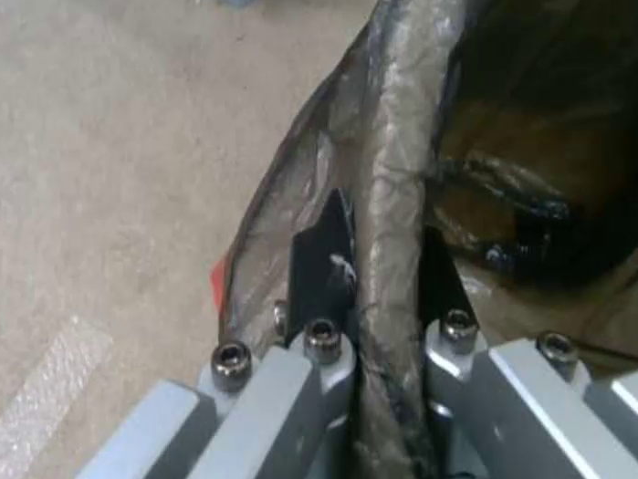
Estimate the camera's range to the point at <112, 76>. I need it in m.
About 0.513 m.
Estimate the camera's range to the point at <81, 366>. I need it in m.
About 0.395 m.
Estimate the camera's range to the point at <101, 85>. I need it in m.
About 0.507 m.
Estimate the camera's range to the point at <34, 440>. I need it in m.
About 0.368 m.
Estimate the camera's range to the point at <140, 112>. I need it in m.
About 0.499 m.
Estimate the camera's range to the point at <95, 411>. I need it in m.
About 0.381 m.
